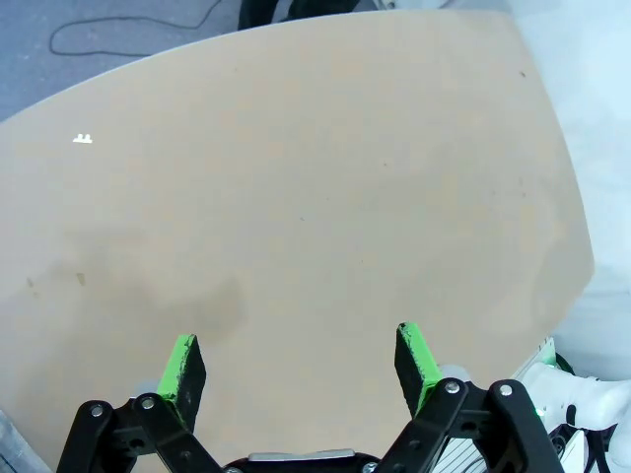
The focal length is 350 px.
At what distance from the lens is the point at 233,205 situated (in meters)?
0.343

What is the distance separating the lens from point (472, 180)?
45.7cm

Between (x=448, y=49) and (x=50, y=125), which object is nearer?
(x=50, y=125)

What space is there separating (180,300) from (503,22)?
726 millimetres

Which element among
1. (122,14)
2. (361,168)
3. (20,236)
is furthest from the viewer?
(122,14)

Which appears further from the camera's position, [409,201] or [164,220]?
[409,201]

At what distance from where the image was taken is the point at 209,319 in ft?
1.095

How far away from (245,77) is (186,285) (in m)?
0.229

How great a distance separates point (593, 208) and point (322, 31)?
115.3 centimetres

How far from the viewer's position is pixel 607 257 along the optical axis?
3.271 feet

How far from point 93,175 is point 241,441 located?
12.37 inches

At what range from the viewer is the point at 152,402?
9.3cm

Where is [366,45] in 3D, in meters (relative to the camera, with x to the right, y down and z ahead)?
(0.056, -0.269, 0.402)

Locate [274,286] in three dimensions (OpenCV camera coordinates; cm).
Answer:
(-4.9, 3.2, 35.6)

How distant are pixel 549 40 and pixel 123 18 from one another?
62.58 inches

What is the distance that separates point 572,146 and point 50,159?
1.394 m

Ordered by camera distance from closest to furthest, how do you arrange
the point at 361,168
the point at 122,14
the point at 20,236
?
1. the point at 20,236
2. the point at 361,168
3. the point at 122,14

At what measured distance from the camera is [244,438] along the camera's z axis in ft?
1.122

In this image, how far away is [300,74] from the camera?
36.9 cm

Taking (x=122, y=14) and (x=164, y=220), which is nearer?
(x=164, y=220)

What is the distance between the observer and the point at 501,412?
0.287 feet

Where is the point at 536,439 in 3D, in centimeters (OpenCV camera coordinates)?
(5.8, 5.0, 7.5)

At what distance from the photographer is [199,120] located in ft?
1.089
